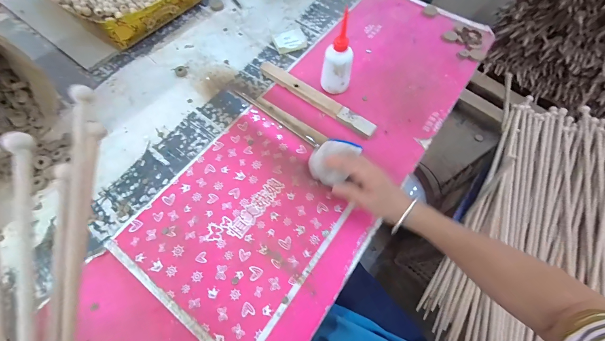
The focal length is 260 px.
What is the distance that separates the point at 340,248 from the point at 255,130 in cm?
28.5

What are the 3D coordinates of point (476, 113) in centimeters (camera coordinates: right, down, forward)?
(87.4, -28.7, 129.6)

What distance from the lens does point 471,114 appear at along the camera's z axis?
1.329 metres

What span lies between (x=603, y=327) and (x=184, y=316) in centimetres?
48.8

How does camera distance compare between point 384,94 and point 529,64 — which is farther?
point 529,64

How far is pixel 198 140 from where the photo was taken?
20.51 inches

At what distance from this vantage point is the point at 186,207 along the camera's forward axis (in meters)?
0.459

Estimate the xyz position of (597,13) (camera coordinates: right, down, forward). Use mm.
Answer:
(1155, -612, 1012)

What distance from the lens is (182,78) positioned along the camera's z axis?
1.930 feet

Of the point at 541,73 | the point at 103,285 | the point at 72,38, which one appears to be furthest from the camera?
the point at 541,73

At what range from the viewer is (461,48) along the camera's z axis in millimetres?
629

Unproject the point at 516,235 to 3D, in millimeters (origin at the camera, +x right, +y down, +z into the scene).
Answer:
(523, 159, 631)

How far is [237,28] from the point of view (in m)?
0.661

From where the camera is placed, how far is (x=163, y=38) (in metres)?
0.637

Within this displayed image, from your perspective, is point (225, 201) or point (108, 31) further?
point (108, 31)

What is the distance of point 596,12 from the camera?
101.0 cm

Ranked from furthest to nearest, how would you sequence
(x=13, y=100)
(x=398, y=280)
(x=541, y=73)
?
1. (x=541, y=73)
2. (x=398, y=280)
3. (x=13, y=100)

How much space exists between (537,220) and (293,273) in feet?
2.056

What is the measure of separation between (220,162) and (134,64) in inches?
13.51

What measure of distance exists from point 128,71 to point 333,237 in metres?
0.588

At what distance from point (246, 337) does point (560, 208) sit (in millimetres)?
785

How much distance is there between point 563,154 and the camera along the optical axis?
2.290 feet

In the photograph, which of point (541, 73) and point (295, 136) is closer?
point (295, 136)
